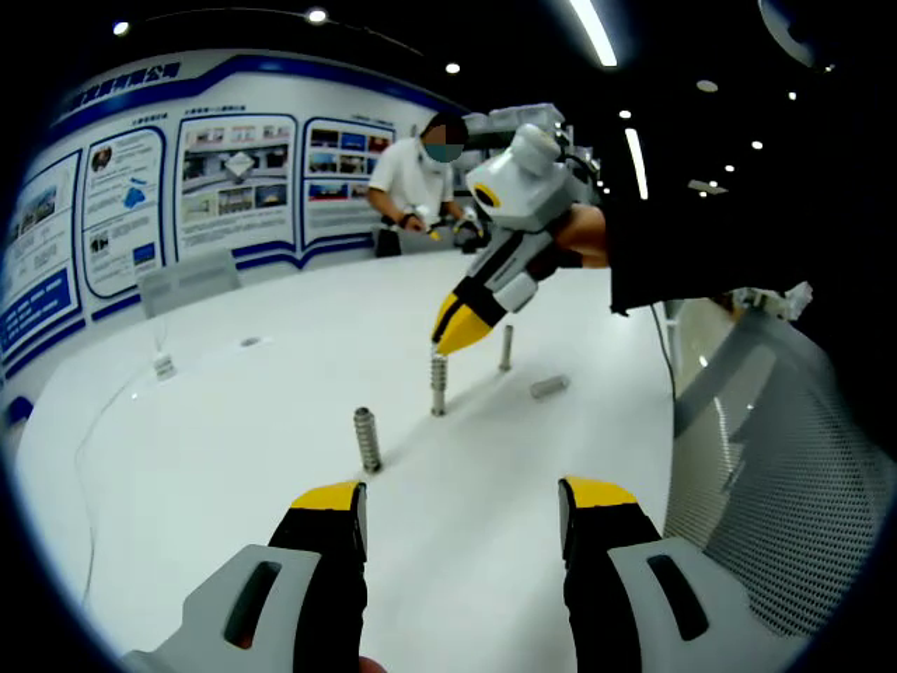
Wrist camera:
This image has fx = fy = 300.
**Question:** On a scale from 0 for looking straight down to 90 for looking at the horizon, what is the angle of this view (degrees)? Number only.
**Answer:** 67

